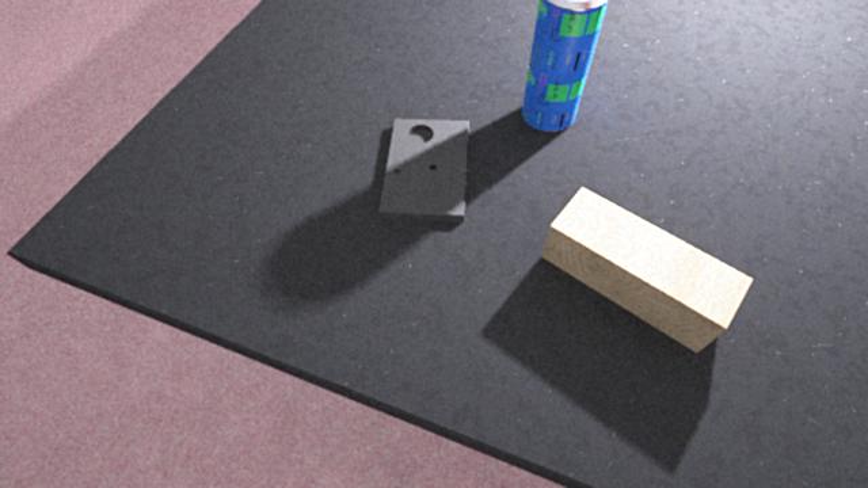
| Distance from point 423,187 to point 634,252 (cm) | 18.4 cm |
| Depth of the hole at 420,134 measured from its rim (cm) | 0.7 cm |
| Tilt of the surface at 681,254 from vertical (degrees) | 90° |
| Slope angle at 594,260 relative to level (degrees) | 89° |
